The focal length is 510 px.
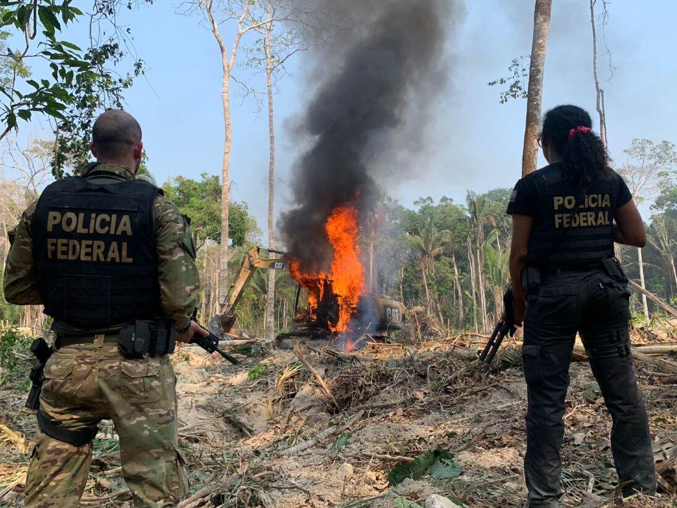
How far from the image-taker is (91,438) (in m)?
2.28

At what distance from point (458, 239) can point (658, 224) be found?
16.4m

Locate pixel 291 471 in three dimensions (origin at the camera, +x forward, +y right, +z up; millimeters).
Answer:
(3861, -352, -1624)

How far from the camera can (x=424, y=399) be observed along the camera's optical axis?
5514 mm

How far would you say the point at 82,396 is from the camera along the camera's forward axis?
2.16 metres

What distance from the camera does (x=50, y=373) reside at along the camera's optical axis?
2.17 metres

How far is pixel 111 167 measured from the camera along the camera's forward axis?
7.78 ft

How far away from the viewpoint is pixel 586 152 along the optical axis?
2.58 meters

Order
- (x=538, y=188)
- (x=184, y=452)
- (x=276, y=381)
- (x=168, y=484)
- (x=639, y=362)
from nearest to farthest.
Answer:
(x=168, y=484), (x=538, y=188), (x=184, y=452), (x=639, y=362), (x=276, y=381)

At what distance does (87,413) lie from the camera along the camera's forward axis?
2.23 metres

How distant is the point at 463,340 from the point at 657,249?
134 feet

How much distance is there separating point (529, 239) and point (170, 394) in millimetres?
1920

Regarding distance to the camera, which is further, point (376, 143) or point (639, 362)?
point (376, 143)

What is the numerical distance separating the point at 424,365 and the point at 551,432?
387 cm

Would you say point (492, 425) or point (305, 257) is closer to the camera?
point (492, 425)

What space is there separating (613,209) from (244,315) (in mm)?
30334

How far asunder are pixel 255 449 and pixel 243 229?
69.6 feet

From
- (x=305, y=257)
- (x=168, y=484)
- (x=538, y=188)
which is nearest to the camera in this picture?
(x=168, y=484)

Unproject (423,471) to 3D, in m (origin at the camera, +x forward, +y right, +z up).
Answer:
(3.33, 0.54, -1.39)

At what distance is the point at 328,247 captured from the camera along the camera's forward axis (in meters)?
14.9

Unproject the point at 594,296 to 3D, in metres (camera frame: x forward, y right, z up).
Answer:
(2.54, 1.25, -0.21)

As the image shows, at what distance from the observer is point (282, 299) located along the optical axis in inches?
1443

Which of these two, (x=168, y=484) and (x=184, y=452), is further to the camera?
(x=184, y=452)
